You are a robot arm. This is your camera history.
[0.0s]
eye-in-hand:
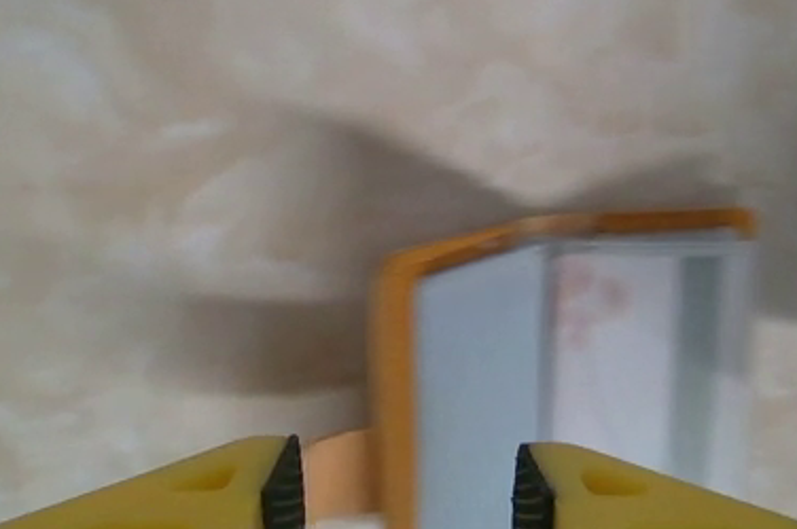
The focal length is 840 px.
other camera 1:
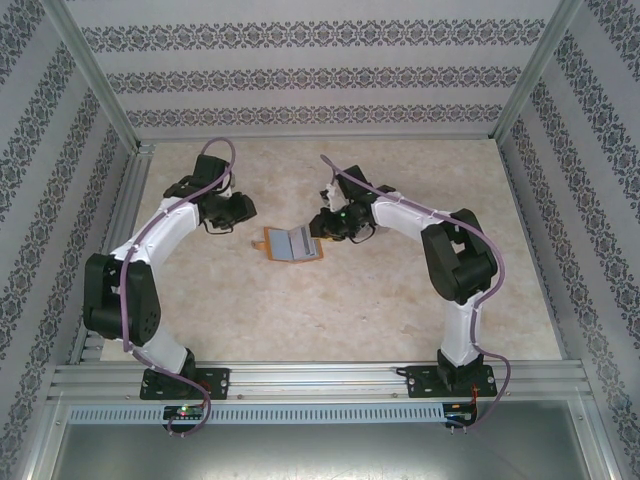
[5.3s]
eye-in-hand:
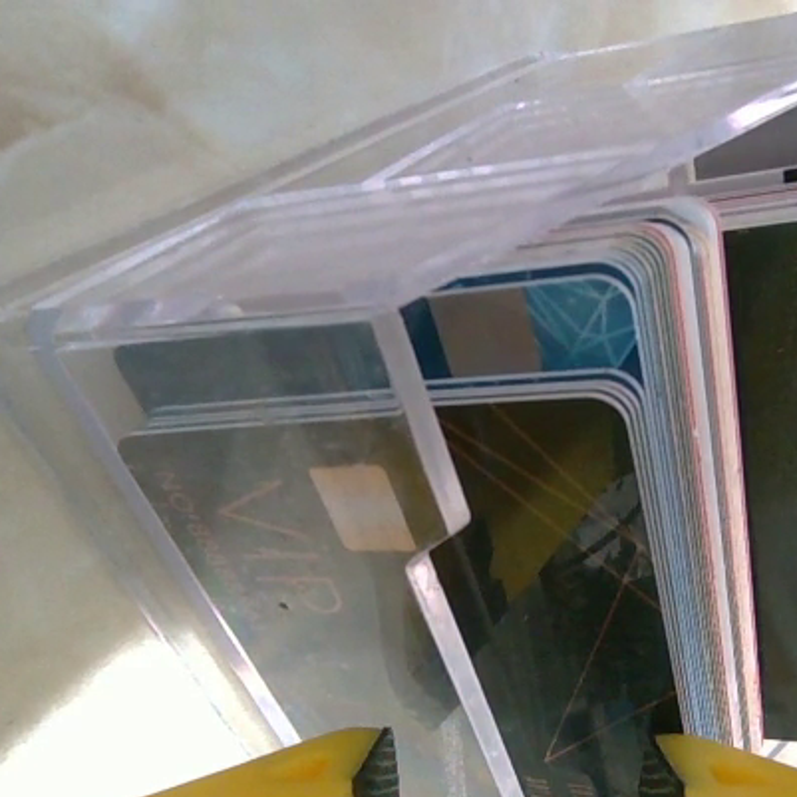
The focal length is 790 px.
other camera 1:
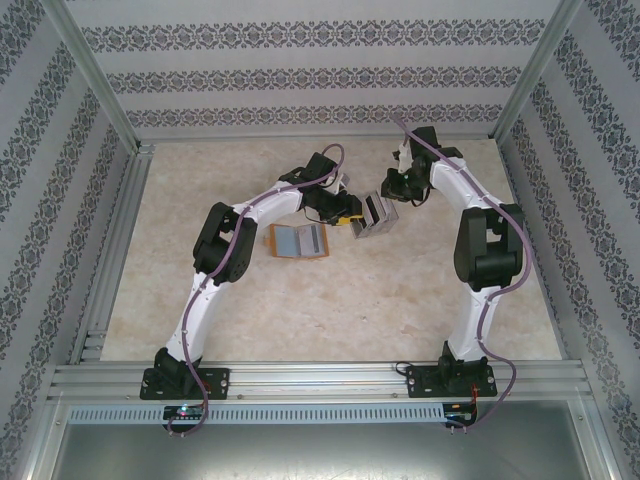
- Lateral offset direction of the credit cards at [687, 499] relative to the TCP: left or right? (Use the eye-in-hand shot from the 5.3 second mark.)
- Right
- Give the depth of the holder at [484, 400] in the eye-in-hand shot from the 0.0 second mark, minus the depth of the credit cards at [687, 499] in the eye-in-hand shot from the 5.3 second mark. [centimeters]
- 13.3 centimetres
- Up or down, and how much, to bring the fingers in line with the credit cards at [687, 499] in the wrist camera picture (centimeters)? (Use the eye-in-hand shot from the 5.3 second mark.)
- Up 3.8 centimetres
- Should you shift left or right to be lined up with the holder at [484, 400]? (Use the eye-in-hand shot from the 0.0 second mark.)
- Right
